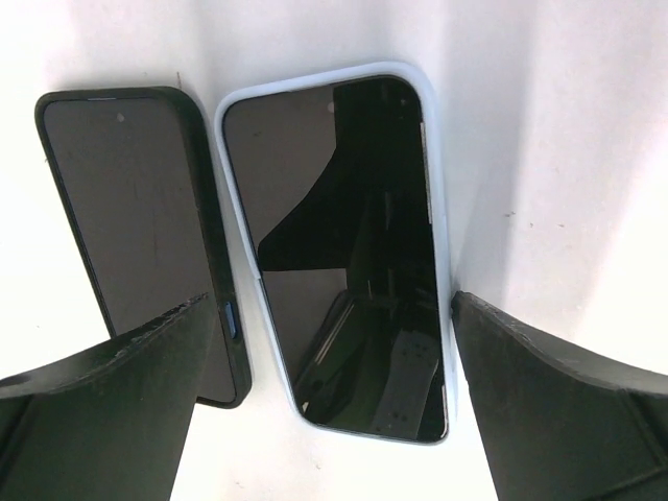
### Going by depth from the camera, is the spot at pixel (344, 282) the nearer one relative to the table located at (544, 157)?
No.

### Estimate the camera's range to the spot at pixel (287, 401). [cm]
The camera is 20.7 cm from the spot at pixel (287, 401).

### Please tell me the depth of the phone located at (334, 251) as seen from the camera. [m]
Around 0.152 m.

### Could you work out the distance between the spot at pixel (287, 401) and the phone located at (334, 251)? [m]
Close to 0.097 m.

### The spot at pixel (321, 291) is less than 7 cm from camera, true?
No.

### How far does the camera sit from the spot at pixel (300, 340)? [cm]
It's 17.5 cm away.

